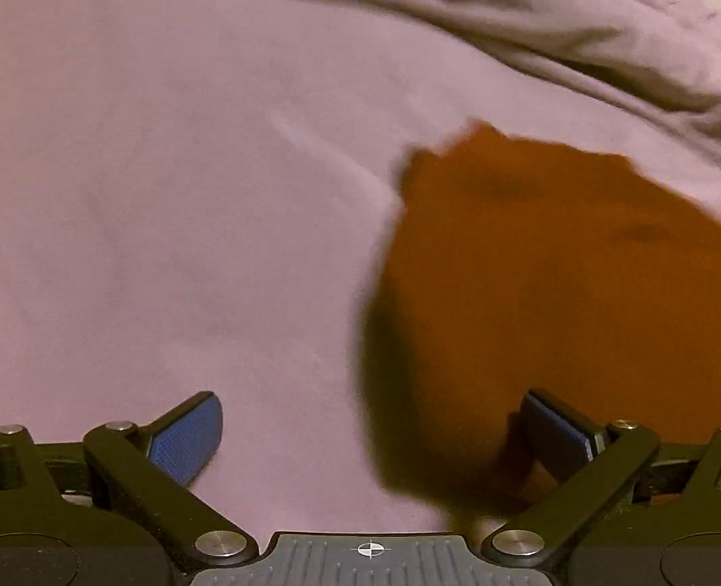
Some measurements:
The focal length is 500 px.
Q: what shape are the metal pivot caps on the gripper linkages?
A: Round, like flat discs
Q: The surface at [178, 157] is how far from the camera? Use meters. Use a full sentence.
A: The surface at [178, 157] lies at roughly 0.233 meters from the camera.
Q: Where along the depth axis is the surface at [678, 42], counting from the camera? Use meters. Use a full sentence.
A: Along the camera's viewing axis, the surface at [678, 42] is 0.421 meters out.
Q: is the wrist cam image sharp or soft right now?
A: It's fairly soft, with the fabric looking blurry while the gripper itself is sharper.
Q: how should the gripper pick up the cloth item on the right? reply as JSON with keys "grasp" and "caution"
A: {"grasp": "pinch a raised fold or edge of the cloth between the fingertips", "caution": "avoid catching the sheet underneath"}
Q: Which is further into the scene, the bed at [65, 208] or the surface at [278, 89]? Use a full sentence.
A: Out of the bed at [65, 208] and the surface at [278, 89], the one further from the camera is the surface at [278, 89].
